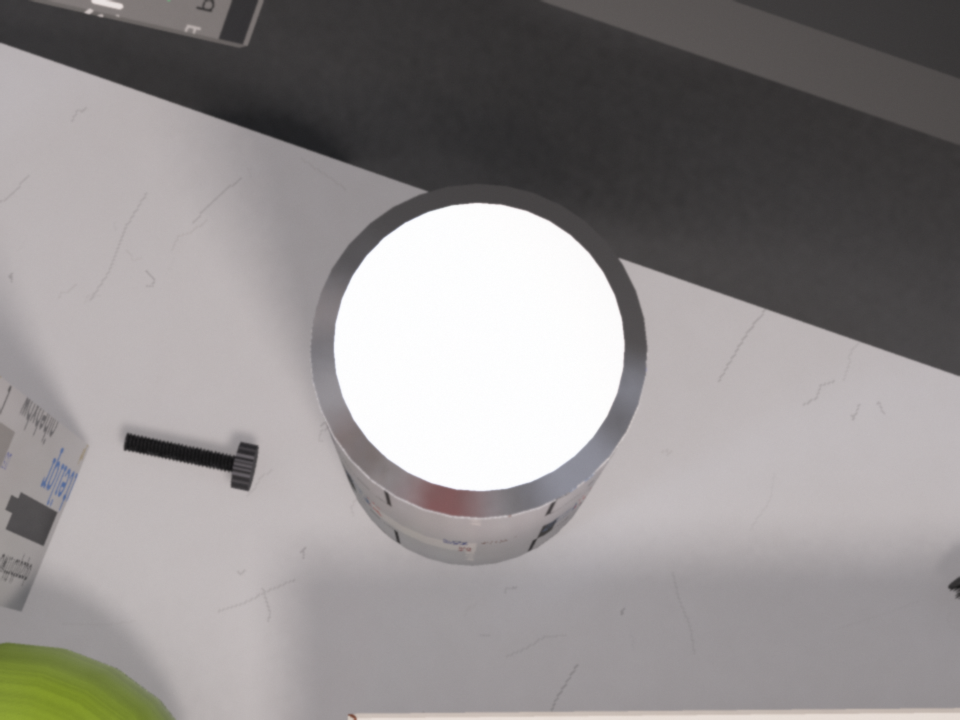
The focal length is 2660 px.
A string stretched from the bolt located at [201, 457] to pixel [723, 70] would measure 7.4 in.
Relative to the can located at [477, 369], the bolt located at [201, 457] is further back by 5.0 in.
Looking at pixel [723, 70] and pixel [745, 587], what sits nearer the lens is pixel [723, 70].
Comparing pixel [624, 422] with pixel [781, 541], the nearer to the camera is pixel [624, 422].
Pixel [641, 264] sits 21.7 in from the camera.
